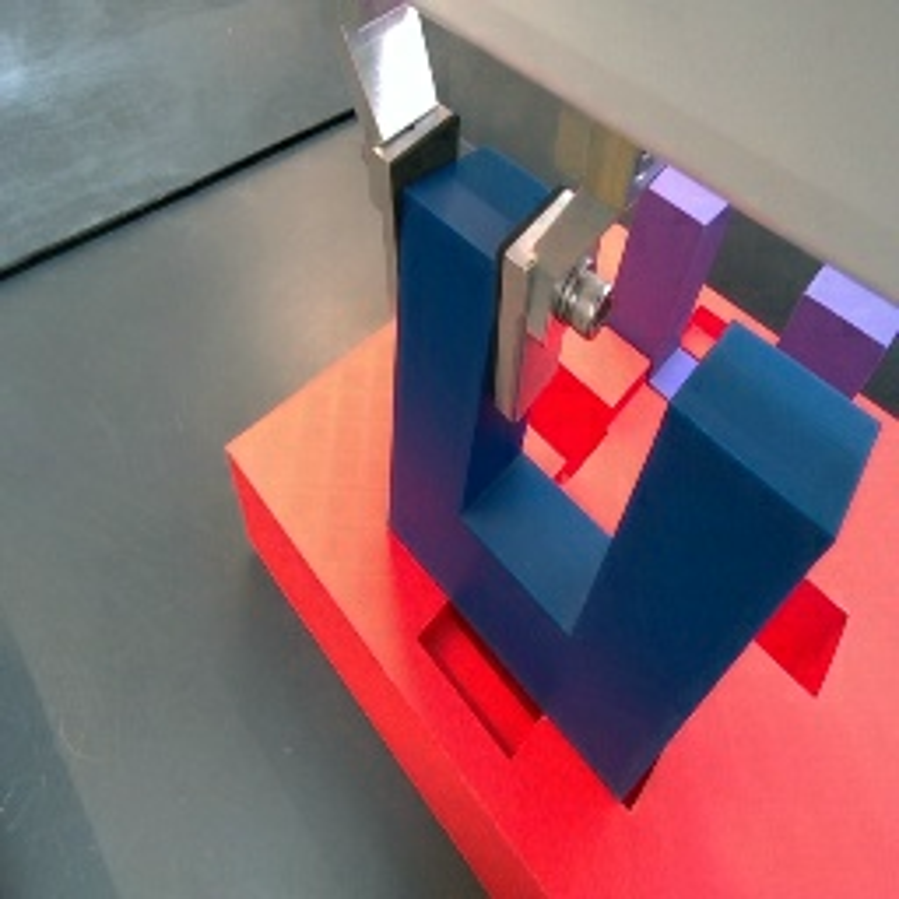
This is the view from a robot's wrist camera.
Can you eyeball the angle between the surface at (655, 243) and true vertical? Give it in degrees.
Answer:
1
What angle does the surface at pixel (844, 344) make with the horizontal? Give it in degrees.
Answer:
90
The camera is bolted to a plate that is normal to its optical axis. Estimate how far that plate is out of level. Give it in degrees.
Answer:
40
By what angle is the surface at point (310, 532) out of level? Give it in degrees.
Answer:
1
